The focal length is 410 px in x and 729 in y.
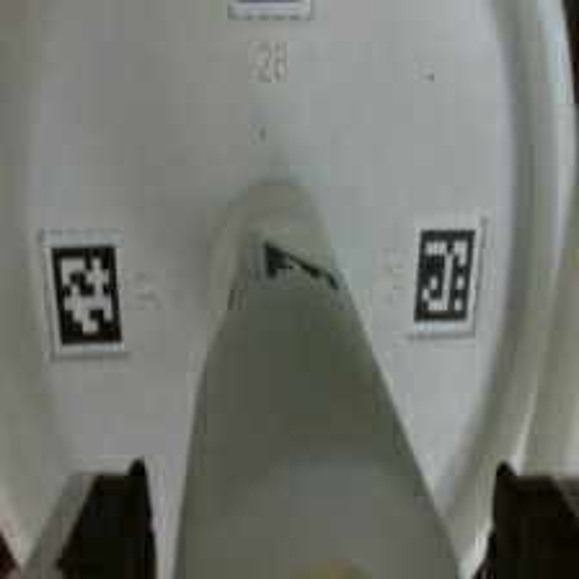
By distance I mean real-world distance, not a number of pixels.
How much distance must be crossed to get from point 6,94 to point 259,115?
75 millimetres

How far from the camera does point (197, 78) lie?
0.413 ft

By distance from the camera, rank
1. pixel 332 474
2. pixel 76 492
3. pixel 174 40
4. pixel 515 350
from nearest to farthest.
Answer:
pixel 332 474
pixel 76 492
pixel 174 40
pixel 515 350

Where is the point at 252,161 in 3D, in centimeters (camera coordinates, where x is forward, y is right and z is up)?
(13.2, -1.3, 2.2)

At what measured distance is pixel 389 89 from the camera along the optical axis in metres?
0.13

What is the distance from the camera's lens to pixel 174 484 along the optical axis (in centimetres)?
15.3

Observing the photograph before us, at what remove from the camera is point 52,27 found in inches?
4.69

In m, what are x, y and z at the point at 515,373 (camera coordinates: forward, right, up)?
(0.154, 0.083, -0.019)

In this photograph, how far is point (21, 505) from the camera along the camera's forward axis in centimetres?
13.6

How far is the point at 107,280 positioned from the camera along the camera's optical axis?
5.32 inches

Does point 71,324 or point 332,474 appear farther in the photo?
point 71,324

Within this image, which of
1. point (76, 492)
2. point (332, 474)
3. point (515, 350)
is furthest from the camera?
point (515, 350)

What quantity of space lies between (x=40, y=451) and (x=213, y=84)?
94 millimetres

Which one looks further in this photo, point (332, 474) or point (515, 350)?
point (515, 350)

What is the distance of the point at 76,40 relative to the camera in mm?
120

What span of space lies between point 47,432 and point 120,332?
0.110ft

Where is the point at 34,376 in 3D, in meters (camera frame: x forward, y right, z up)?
(0.138, -0.087, -0.017)

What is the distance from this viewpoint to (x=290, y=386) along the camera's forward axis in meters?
0.06

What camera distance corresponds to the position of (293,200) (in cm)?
13.4

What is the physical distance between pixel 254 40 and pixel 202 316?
0.179 feet

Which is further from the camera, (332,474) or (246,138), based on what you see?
(246,138)

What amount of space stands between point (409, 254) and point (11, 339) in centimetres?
13.5

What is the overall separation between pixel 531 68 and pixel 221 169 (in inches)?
3.92
